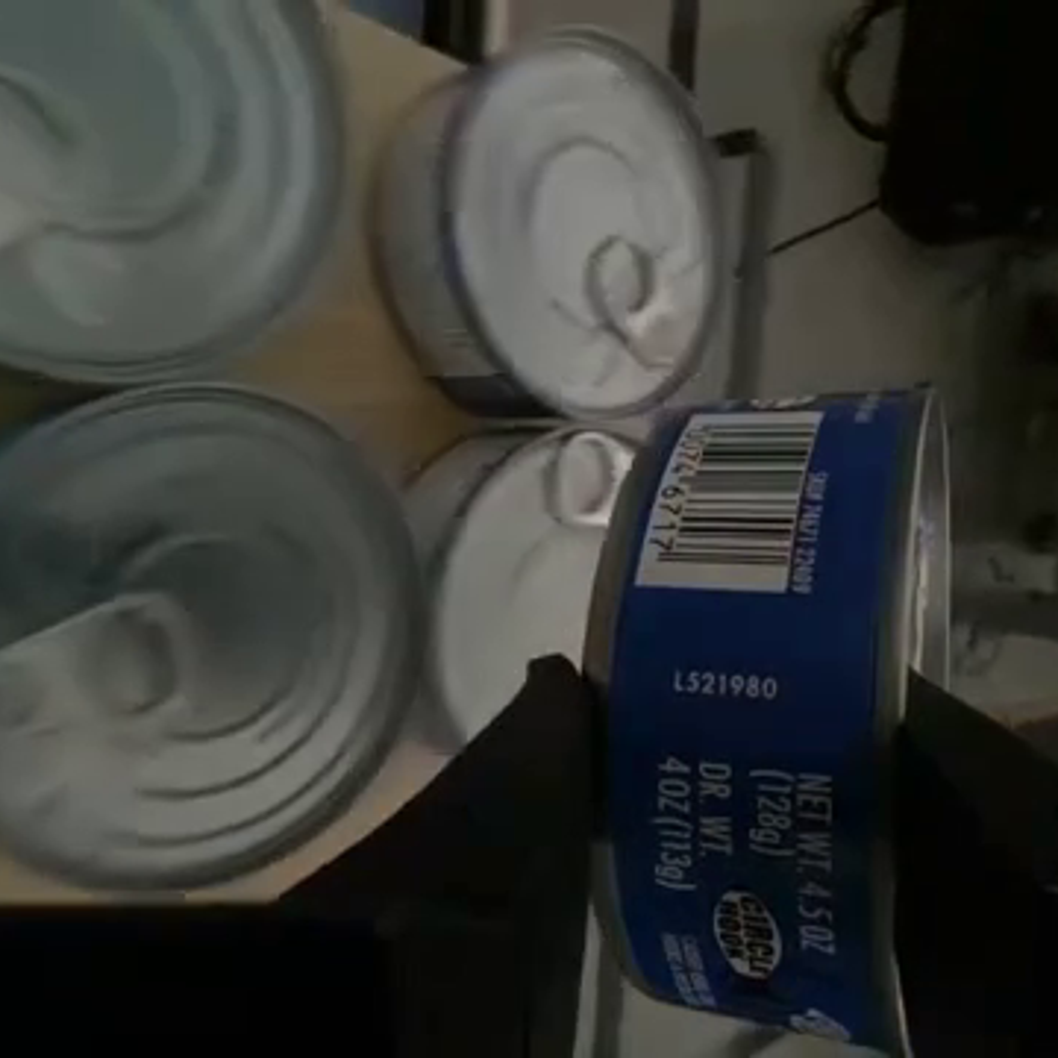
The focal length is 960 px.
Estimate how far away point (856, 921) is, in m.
0.086
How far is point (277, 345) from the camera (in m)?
0.198
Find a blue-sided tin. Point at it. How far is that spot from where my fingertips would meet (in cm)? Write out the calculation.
Where the fingertips would meet: pixel (708, 698), depth ≈ 10.9 cm
Blue-sided tin: pixel (771, 706), depth ≈ 8.7 cm
Ahead = object depth - fingertip depth = 8.7 - 10.9 = -2.2 cm
Right of the fingertips ≈ 0.4 cm
Down from the fingertips ≈ -0.3 cm
Total distance = sqrt(ahead^2 + right^2 + down^2) = sqrt((-2.2)^2 + 0.4^2 + (-0.3)^2) = 2.3 cm
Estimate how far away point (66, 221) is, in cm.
14.1
